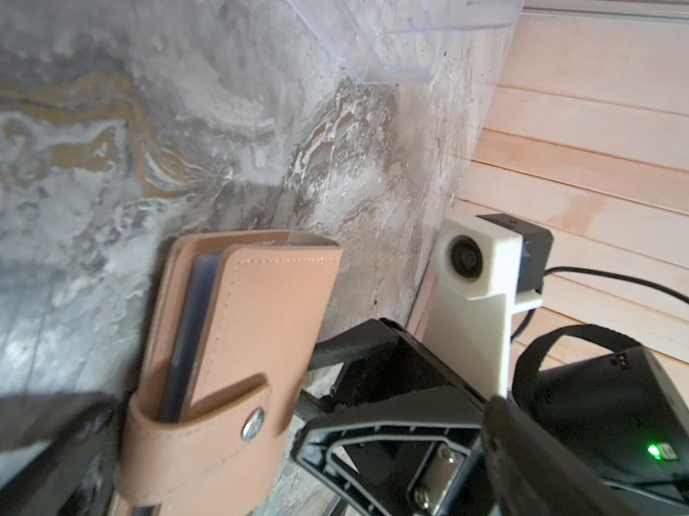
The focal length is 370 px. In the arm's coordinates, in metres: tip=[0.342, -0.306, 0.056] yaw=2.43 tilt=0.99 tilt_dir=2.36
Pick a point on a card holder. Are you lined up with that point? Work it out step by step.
Card holder: at (200, 466)
Where the gripper would land if lowered vertically: (220, 373)
Gap right in the picture: about -0.013 m
Gap up in the picture: about -0.025 m
Picture right, in the arm's axes = (cos(yaw), sin(yaw)) = (cos(2.43), sin(2.43)) = (-0.757, 0.653)
Picture up, in the arm's axes = (-sin(yaw), cos(yaw)) = (-0.653, -0.757)
Move = gap right * picture right + gap up * picture up = -0.013 * (-0.757, 0.653) + (-0.025) * (-0.653, -0.757) = (0.026, 0.010) m
New position = tip + move = (0.342, -0.306) + (0.026, 0.010) = (0.368, -0.296) m
Distance to move = sqrt(0.026^2 + 0.010^2) = 0.028 m
Lined up (within 0.02 m)? 0.028 >= 0.02, so no
